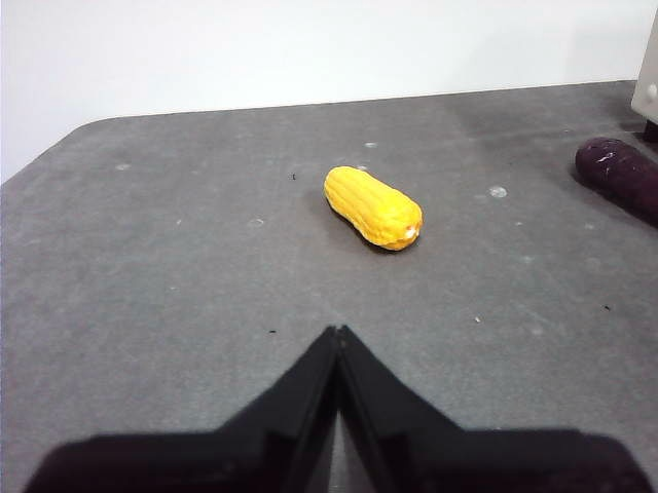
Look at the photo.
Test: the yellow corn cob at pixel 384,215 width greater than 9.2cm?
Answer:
Nope.
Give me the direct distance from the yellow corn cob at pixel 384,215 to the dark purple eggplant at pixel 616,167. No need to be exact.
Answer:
Around 22cm.
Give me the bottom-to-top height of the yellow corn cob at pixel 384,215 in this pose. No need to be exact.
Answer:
Around 4cm.
